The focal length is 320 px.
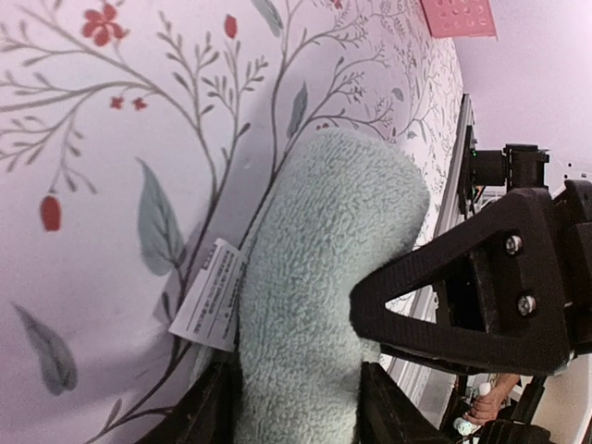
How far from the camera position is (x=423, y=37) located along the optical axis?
0.292 meters

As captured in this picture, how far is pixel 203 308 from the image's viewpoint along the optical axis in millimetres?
93

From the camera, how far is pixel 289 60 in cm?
12.0

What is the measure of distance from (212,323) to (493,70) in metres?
0.707

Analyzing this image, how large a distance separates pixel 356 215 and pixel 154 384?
0.079 m

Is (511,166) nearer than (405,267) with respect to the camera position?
No

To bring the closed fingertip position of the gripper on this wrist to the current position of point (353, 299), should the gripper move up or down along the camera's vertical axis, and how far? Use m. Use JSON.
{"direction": "up", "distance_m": 0.026}

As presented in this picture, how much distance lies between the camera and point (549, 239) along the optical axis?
8.0 centimetres

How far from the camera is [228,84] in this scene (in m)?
0.098

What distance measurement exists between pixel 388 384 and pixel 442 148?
32.9cm

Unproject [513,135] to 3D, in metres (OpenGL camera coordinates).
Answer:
(0.534, 0.199, -0.618)

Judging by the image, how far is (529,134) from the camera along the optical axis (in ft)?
1.951

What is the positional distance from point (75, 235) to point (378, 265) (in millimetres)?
89

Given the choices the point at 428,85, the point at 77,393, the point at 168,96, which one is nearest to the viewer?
the point at 77,393

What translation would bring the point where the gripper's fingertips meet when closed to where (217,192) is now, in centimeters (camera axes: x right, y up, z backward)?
(-2.4, 6.0, -0.3)

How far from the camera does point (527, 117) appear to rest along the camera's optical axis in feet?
1.857

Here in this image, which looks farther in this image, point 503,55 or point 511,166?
point 503,55

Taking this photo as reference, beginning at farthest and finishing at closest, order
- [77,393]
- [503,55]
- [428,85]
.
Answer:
1. [503,55]
2. [428,85]
3. [77,393]

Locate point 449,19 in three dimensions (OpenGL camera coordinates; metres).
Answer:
(0.186, 0.236, -0.294)

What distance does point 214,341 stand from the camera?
0.318ft

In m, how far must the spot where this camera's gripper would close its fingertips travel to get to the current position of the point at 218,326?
0.030

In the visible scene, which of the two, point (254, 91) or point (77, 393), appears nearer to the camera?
point (77, 393)

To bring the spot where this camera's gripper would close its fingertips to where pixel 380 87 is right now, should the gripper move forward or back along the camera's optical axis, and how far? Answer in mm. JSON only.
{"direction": "forward", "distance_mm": 98}

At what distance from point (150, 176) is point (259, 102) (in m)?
0.050

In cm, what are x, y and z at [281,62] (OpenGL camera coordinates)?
(-0.5, 6.3, -11.7)

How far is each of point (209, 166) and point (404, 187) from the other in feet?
0.206

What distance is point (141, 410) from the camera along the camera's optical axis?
0.244ft
